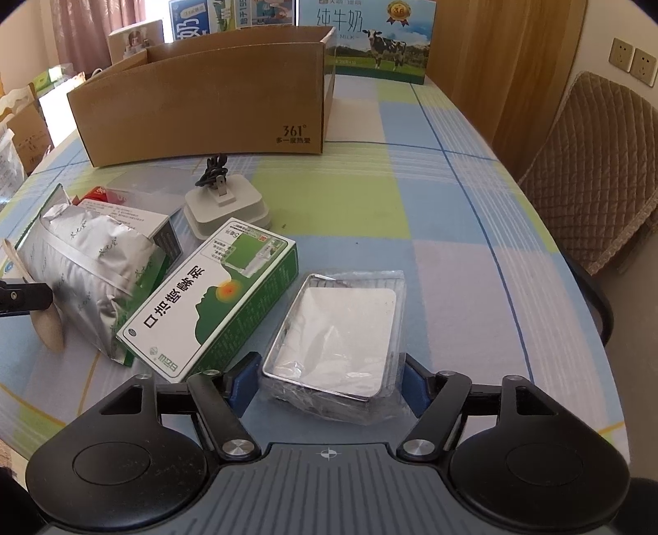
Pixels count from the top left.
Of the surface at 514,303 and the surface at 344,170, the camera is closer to the surface at 514,303.
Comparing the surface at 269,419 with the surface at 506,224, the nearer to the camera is the surface at 269,419.
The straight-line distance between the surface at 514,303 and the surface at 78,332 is 35 cm.
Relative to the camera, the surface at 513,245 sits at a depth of 25 cm.
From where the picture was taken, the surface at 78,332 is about 17 cm away.
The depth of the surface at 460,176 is 32 cm.
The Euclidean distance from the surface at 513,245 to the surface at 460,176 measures 11 cm.
